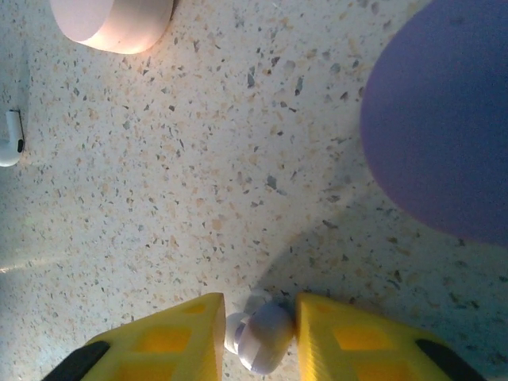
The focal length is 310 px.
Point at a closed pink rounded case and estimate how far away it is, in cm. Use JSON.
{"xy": [112, 19], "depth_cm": 9.1}
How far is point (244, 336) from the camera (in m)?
0.092
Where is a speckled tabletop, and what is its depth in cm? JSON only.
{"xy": [239, 159], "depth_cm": 10.0}
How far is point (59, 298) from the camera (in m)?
0.183
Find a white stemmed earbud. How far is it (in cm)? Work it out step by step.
Position in the image: (9, 139)
Edges: (12, 109), (12, 165)
Size in pixels = 165 − 109 = 56 px
True size ≈ 3.2 cm
Depth = focal length × true size ÷ size in pixels = 310 × 3.2 ÷ 56 = 17.7 cm
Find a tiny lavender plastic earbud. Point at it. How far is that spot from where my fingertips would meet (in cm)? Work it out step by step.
Where the fingertips would meet: pixel (259, 309), depth ≈ 9.3 cm
Tiny lavender plastic earbud: pixel (266, 337), depth ≈ 8.9 cm
Forward = object depth − fingertip depth = 8.9 − 9.3 = -0.4 cm
Right of the fingertips ≈ 0.2 cm
Down from the fingertips ≈ 0.7 cm
Straight-line distance = √(forward² + right² + down²) = √((-0.4)² + 0.2² + 0.7²) = 0.8 cm
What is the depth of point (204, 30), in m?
0.100
